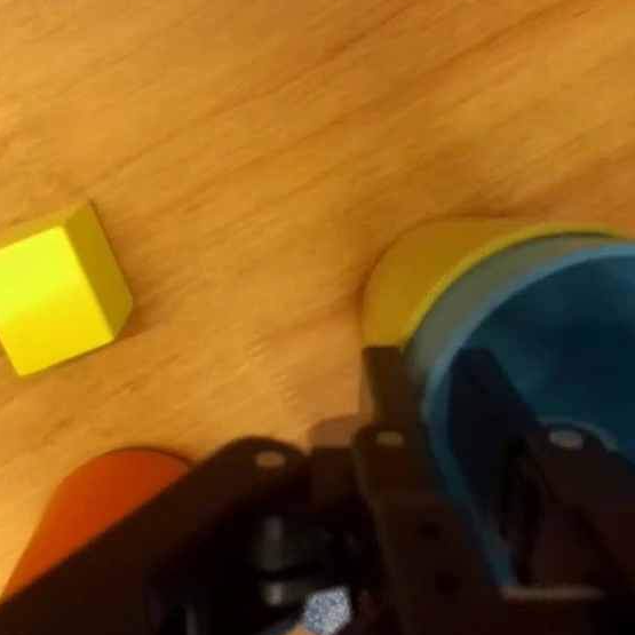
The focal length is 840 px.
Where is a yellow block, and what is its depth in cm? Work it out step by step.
Location: (48, 283)
Edge pixels: (22, 225), (78, 355)
Apparent span = √((78 - 22)² + (355 - 225)²) = 142 px
Actual span ≈ 3.7 cm
Distance from the camera = focal length · actual span / apparent span = 840 · 3.7 / 142 = 21.9 cm
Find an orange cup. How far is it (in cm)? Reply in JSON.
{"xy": [114, 483], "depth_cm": 23.7}
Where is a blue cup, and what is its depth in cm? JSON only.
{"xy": [628, 332], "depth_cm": 20.2}
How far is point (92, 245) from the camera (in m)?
0.23
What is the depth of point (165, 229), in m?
0.24
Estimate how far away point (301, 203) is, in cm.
24.8
